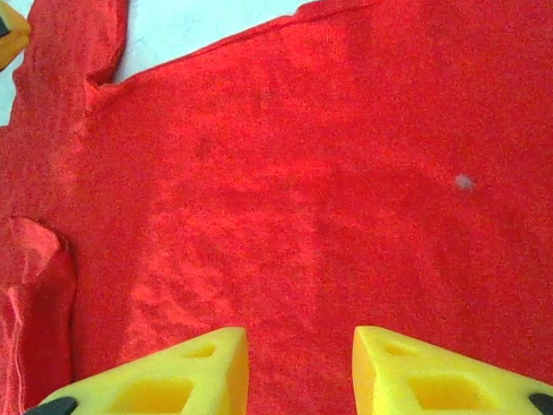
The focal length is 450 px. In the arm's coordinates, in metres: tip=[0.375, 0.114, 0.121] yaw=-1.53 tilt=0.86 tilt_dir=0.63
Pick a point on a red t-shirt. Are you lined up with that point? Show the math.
Red t-shirt: at (416, 156)
Where the gripper would land if lowered vertically: (441, 316)
Offset right in the image ~ -0.005 m
Offset up in the image ~ 0.068 m
Image right, in the arm's axes = (cos(yaw), sin(yaw)) = (cos(-1.53), sin(-1.53)) = (0.041, -0.999)
Image up, in the arm's axes = (-sin(yaw), cos(yaw)) = (0.999, 0.041)
Move = offset right * image right + offset up * image up = -0.005 * (0.041, -0.999) + 0.068 * (0.999, 0.041) = (0.068, 0.008) m
New position = tip + move = (0.375, 0.114) + (0.068, 0.008) = (0.443, 0.122) m
Distance to move = sqrt(0.068**2 + 0.008**2) = 0.068 m
Lined up (within 0.02 m)? 0.068 >= 0.02, so no
